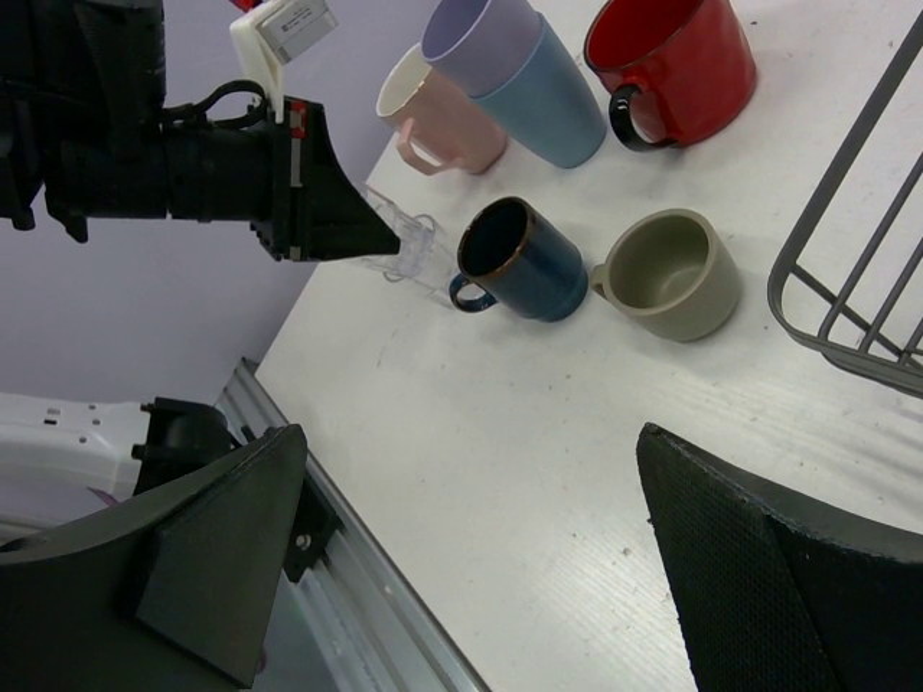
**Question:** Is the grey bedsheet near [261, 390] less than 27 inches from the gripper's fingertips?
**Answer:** No grey bedsheet in this image

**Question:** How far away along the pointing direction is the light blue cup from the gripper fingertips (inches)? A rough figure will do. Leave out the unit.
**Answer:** 13

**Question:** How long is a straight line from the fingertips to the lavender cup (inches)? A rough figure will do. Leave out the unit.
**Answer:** 12

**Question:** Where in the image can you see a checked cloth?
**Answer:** No checked cloth visible

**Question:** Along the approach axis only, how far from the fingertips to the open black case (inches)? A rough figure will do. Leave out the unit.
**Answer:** Not in view

